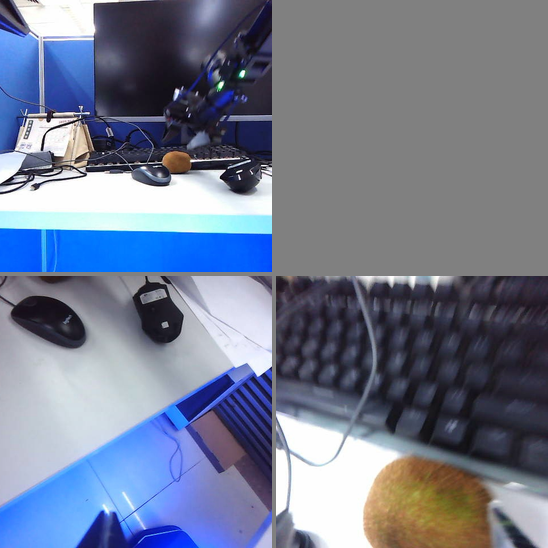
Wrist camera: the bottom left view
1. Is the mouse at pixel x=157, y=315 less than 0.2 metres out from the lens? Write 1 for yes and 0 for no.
0
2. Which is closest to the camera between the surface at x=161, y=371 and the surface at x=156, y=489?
The surface at x=161, y=371
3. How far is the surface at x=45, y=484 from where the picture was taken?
0.311 metres
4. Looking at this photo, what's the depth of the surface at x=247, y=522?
1.189 metres
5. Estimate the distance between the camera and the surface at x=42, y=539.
0.913 metres
